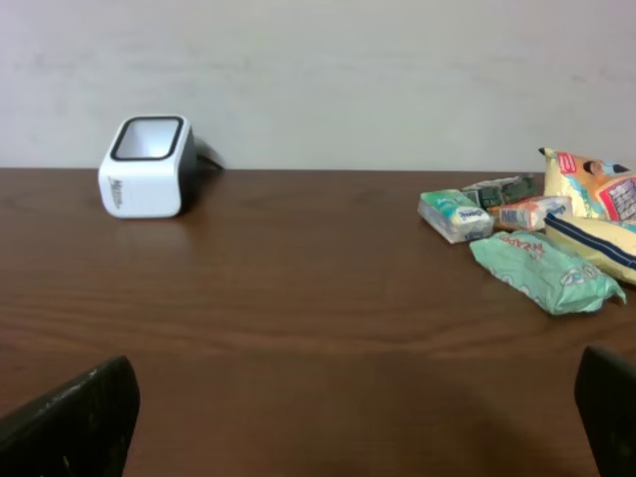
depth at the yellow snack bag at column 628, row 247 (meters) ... 0.353
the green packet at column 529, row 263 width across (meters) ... 0.047
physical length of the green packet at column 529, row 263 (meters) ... 0.104
